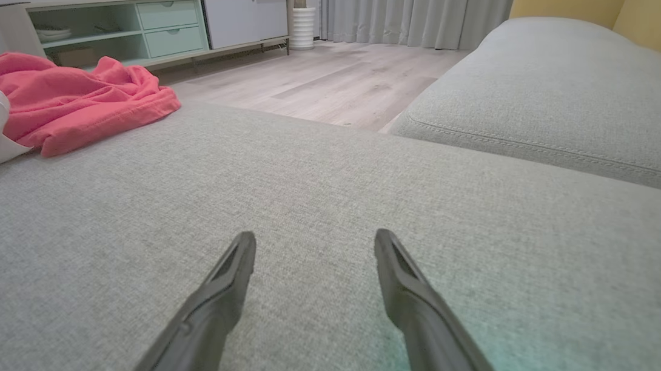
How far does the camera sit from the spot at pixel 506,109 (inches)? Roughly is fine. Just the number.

16

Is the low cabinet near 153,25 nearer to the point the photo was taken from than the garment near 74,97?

no

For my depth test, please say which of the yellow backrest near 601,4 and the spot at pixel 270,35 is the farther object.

spot at pixel 270,35

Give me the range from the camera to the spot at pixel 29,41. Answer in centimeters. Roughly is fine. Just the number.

138

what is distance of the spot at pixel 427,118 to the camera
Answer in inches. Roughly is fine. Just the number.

17

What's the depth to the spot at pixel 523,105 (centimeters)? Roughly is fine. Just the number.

42

